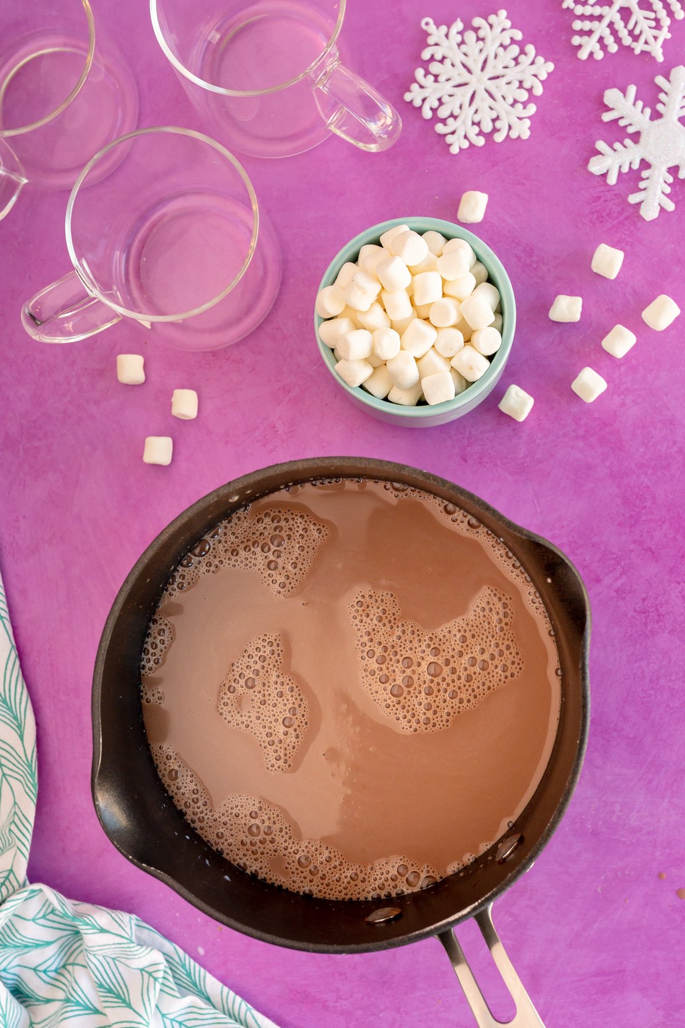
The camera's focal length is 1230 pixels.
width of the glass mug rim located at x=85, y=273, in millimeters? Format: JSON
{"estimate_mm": 80}
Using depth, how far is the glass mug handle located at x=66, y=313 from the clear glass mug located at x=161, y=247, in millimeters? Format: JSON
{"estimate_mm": 57}
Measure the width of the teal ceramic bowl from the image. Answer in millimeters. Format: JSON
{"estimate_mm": 84}
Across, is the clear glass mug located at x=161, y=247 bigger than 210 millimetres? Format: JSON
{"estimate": false}
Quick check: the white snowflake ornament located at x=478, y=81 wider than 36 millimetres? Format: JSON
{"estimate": true}
